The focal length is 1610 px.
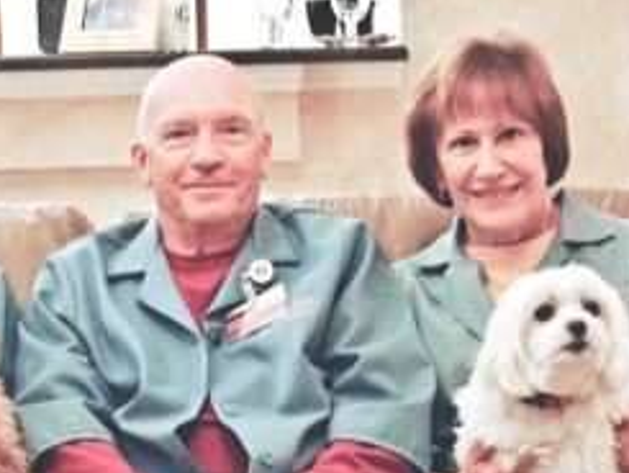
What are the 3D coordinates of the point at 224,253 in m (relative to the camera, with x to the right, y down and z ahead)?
(-0.13, 0.02, 2.27)

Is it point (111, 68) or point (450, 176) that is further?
point (111, 68)

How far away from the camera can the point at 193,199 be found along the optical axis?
220cm

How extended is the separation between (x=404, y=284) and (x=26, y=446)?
1.99ft

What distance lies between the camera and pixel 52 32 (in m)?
6.70

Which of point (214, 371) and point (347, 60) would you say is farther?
point (347, 60)

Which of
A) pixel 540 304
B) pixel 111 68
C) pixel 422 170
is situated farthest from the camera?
pixel 111 68

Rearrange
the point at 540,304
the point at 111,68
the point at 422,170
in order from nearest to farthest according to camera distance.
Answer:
the point at 540,304 → the point at 422,170 → the point at 111,68

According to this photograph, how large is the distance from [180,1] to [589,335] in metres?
2.18

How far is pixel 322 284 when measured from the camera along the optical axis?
7.22 ft

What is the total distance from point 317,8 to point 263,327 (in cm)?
218

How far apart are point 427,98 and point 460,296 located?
0.29m

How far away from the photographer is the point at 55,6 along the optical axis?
6.63 metres

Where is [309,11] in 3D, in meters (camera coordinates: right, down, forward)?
(-0.01, -0.58, 4.24)

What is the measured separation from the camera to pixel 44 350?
7.03 feet

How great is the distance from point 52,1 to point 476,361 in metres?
4.80

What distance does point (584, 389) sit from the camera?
2.00 meters

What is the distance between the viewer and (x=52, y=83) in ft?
12.2

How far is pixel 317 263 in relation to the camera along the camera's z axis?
7.33 ft

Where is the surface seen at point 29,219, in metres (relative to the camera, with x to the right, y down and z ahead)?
(-0.46, -0.03, 2.60)

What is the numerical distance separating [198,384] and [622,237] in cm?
64

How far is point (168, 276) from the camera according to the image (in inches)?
87.4

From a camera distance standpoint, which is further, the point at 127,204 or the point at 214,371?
the point at 127,204
